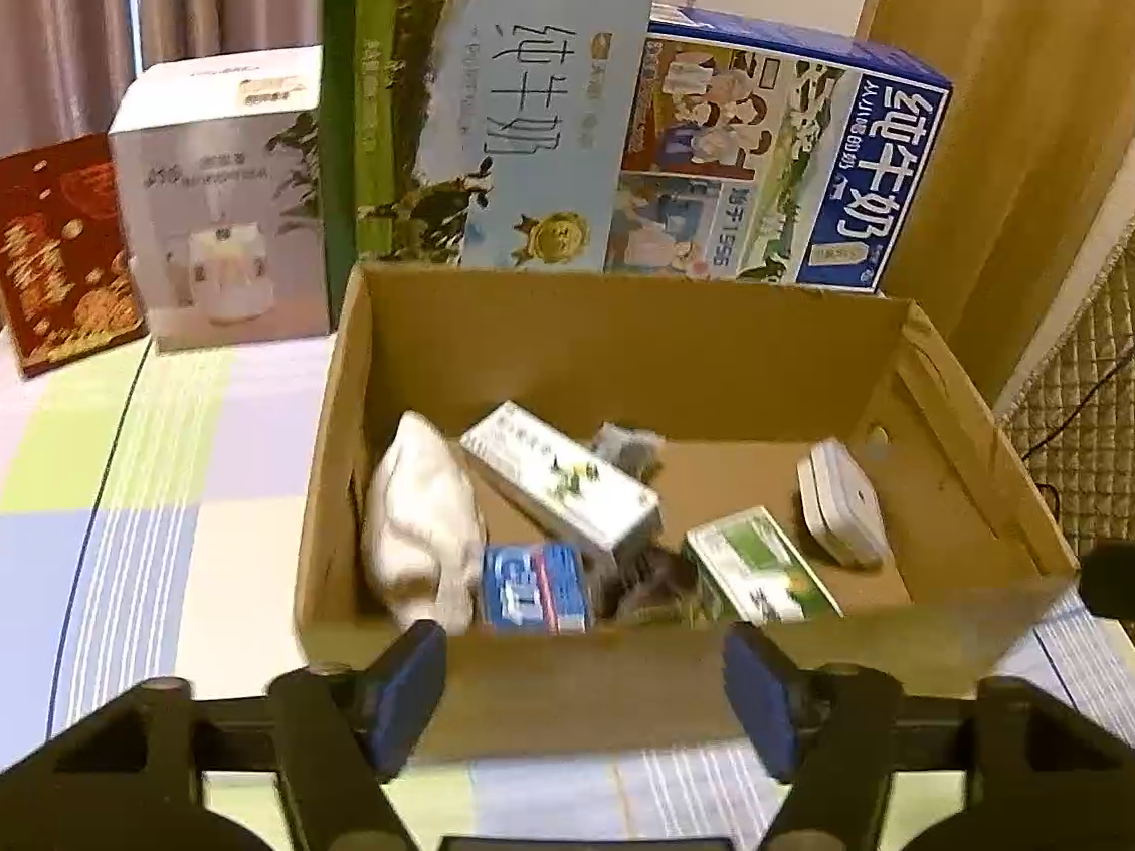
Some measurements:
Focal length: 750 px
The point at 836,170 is 12.6 centimeters above the work surface.
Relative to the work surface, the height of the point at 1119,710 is 0.0 centimeters.
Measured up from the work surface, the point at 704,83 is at 18.2 centimeters.
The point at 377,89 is 18.5 centimeters above the work surface.
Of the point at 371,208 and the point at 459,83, the point at 371,208 is lower.
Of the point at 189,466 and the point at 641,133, the point at 641,133 is higher.
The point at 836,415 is 3.1 centimeters above the work surface.
